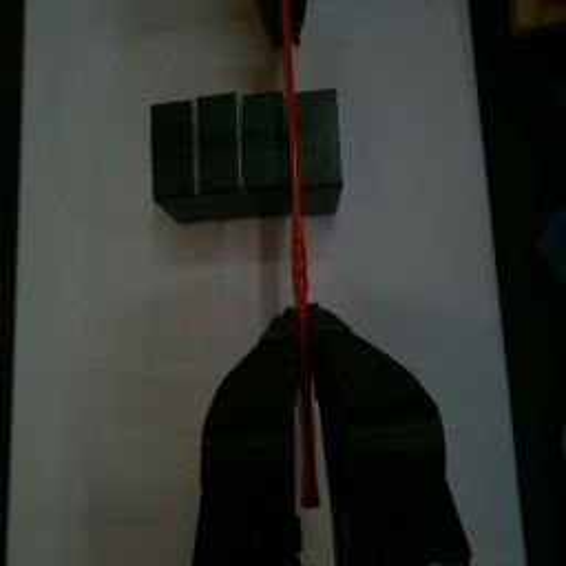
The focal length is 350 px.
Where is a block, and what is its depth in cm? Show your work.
Location: (171, 122)
Endpoints: (153, 166), (192, 160)
Size in pixels = √((192 - 153)² + (166 - 160)²) = 39 px
True size ≈ 1.9 cm
Depth = focal length × true size / size in pixels = 350 × 1.9 / 39 = 17.1 cm
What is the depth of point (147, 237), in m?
0.199
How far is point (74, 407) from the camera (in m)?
0.192
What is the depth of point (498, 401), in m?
0.180
